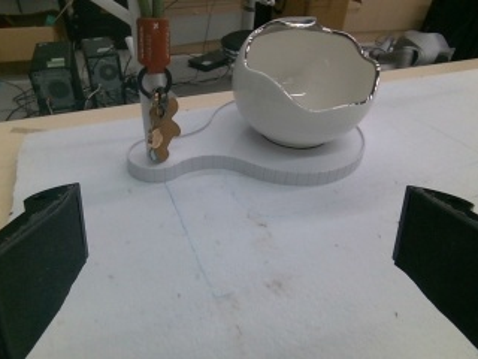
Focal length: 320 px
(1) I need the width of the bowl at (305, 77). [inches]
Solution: I'd put it at 4.9 inches.
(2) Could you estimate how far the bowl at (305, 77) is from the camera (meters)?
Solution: About 0.357 meters.
